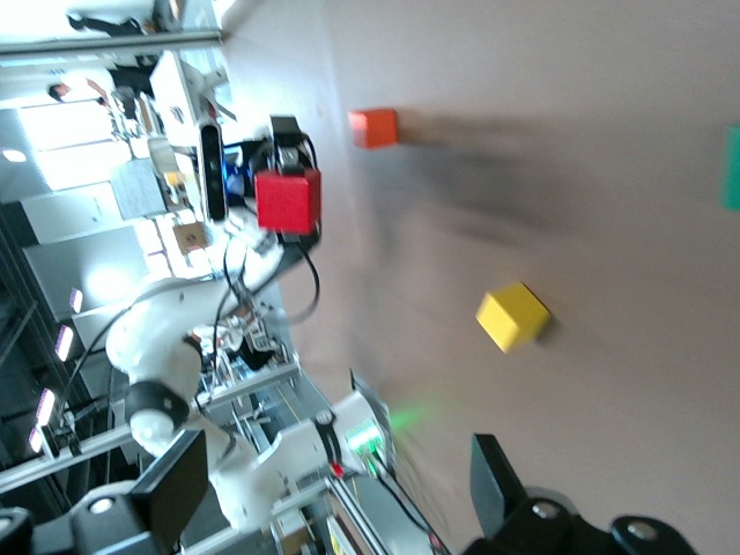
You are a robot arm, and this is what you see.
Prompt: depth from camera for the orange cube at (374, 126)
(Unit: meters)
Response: 0.629 meters

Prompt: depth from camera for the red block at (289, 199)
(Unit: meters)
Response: 0.479 meters

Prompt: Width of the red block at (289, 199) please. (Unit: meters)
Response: 0.071 meters

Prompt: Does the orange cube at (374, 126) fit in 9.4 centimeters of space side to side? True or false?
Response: true

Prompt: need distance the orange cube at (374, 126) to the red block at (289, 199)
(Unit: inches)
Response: 8.6 inches

